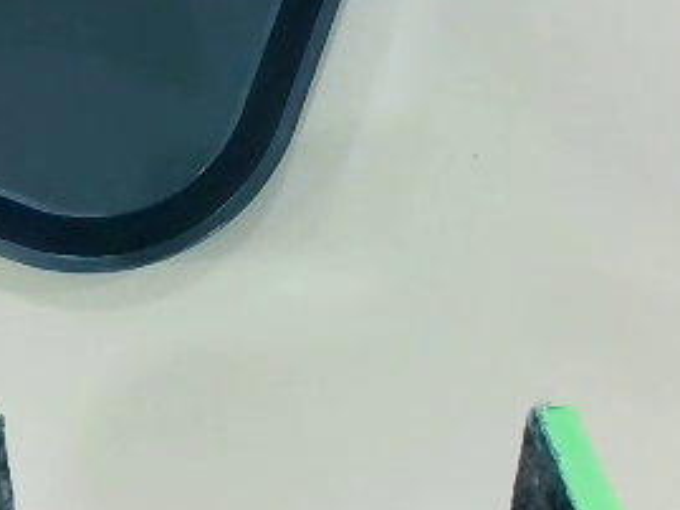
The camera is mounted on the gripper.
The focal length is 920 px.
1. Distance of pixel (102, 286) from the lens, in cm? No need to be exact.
26 cm
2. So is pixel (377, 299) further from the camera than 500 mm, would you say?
No
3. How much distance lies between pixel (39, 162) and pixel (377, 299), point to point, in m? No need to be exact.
0.11 m
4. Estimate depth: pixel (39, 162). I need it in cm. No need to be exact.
24 cm
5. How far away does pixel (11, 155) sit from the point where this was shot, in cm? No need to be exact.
24 cm
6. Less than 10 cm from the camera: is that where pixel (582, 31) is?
No
